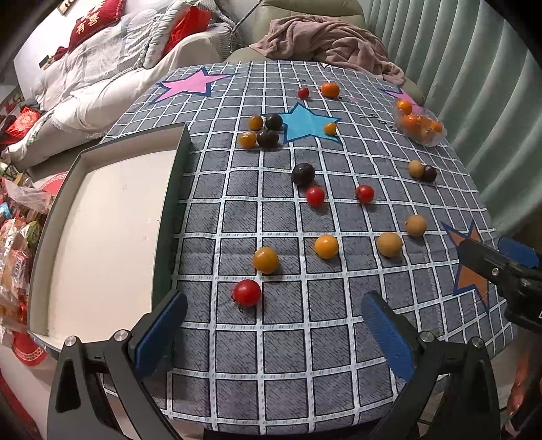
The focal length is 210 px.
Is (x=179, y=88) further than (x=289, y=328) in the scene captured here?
Yes

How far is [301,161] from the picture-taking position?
250 millimetres

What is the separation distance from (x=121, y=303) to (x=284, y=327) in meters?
0.15

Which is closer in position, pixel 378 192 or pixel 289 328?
pixel 289 328

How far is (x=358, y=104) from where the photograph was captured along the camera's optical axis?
353 mm

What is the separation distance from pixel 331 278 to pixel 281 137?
200 millimetres

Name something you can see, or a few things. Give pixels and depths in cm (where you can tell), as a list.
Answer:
- red tomato (246,293): 15.5 cm
- grey checked tablecloth (305,338): 15.4 cm
- orange fruit (266,260): 16.9 cm
- empty white tray (102,244): 17.8 cm
- pink blanket (325,41)

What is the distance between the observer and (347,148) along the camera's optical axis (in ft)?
0.88

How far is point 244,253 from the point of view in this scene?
18.9 cm

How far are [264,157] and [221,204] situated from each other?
83 millimetres

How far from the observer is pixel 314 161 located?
0.827 feet

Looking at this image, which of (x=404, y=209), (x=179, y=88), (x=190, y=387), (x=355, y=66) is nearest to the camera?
(x=190, y=387)

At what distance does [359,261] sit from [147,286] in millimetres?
202

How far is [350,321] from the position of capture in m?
0.16

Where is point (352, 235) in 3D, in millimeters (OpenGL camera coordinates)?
(81, -4, -202)

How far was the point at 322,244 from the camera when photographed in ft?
0.59

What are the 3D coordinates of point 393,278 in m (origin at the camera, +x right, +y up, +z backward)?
(0.119, -0.047, -0.180)

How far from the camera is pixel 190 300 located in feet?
0.54
